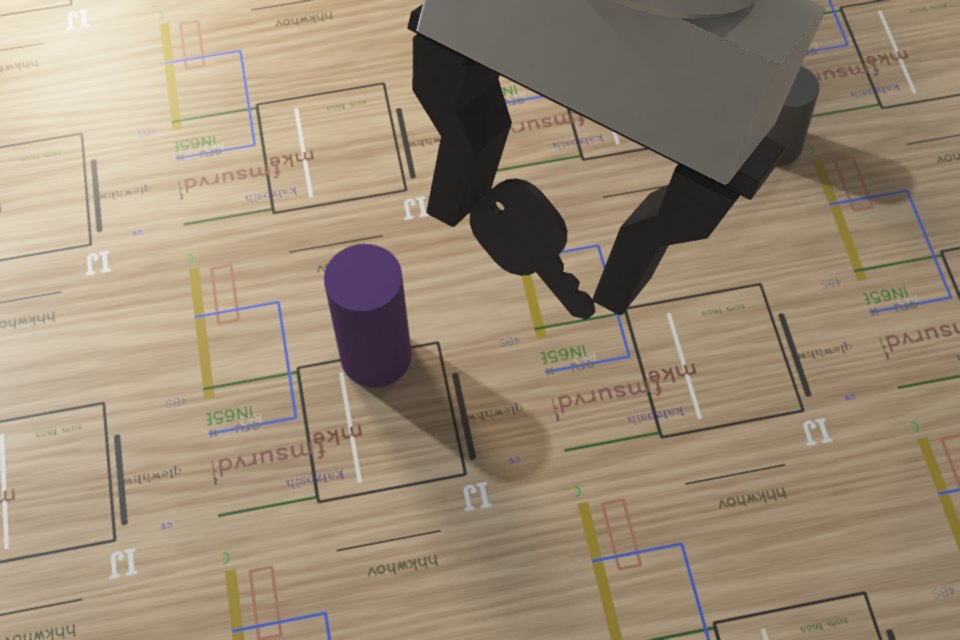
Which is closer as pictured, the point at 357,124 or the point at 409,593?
the point at 409,593

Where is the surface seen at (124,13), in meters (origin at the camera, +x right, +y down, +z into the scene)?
(-0.211, -0.182, 0.890)

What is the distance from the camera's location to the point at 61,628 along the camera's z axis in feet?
2.313

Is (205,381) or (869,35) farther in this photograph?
(869,35)

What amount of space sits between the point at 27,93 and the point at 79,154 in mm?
56

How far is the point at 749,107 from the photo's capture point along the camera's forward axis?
1.136ft

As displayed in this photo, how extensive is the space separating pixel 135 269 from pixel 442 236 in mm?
165

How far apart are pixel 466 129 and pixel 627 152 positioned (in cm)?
44.8

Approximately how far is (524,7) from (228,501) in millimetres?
431

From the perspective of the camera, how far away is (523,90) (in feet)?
2.811

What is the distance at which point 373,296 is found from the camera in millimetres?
700

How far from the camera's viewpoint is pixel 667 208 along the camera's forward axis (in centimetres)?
37.7

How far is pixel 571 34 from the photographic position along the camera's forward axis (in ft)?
1.175

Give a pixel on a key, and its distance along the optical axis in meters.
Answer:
[528,239], 0.417 meters

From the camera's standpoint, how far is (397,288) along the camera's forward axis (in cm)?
70.2

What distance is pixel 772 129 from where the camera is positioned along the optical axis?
80.2 centimetres

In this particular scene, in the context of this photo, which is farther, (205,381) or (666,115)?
(205,381)

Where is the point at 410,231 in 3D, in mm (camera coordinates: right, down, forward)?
(-38, -48, 811)
